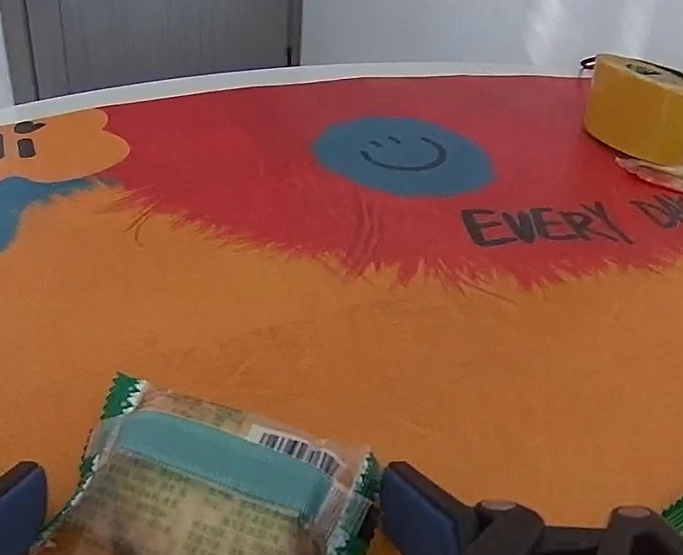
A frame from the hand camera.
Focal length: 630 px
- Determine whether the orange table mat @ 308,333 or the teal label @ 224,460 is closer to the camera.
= teal label
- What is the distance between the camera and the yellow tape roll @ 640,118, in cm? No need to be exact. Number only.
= 36
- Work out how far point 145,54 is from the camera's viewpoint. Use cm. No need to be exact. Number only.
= 169
